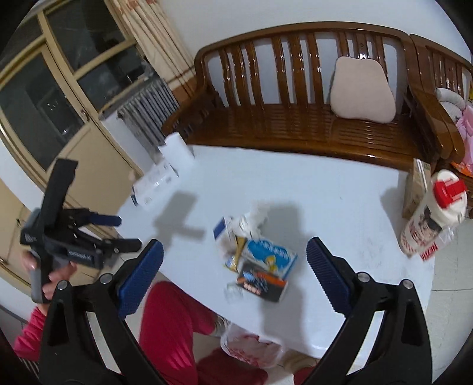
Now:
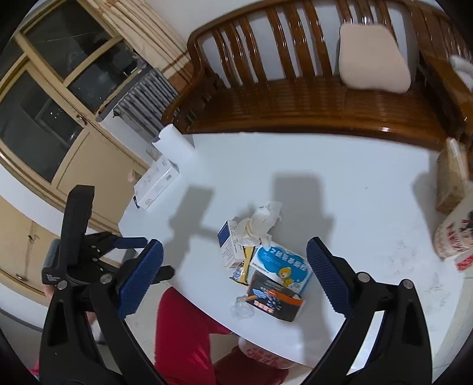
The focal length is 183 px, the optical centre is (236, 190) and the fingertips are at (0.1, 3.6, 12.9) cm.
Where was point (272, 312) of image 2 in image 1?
[259, 293]
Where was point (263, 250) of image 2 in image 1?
[253, 242]
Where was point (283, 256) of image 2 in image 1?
[270, 247]
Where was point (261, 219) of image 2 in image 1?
[252, 217]
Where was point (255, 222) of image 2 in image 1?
[247, 219]
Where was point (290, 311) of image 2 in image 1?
[276, 292]
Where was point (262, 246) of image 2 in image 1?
[252, 239]
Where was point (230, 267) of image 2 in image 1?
[224, 255]
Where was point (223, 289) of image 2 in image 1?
[215, 276]
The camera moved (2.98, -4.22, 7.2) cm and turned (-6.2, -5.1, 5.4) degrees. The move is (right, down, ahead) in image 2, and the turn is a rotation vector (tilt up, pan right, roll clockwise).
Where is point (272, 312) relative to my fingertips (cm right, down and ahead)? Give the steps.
Same point in image 1: (259, 293)
Lens distortion: too large to triangulate
Depth by eye ~ 24.0 cm
Right of the camera ~ 5.6 cm
Down from the camera ~ 19.5 cm
Offset = (right, down, depth) - fingertips = (5.6, 19.5, 24.0) - (0.1, 3.6, 12.9) = (5.5, 15.9, 11.1) cm
Between the fingers? no
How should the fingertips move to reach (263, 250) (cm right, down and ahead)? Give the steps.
Same point in image 1: (253, 242)
Lens distortion: small
Corrected for the turn = (253, 242) rotated by (6.2, 5.1, -5.4) degrees = (273, 219)
Disparity in y = 219 - 250 = -31 px
Pixels from centre = 219 - 190 = 29 px
Depth = (focal length * move down - pixels from centre * move ahead) / disparity = (183 * (-4.22) - 29 * 7.2) / (-31) = (-772.26 - 208.8) / (-31) = -981.06 / (-31) = 31.6 cm
Right of the camera ~ 4.8 cm
Down from the camera ~ 10.8 cm
Offset = (right, down, depth) - fingertips = (4.8, 10.8, 31.6) - (0.1, 3.6, 12.9) = (4.7, 7.2, 18.7) cm
Between the fingers? no
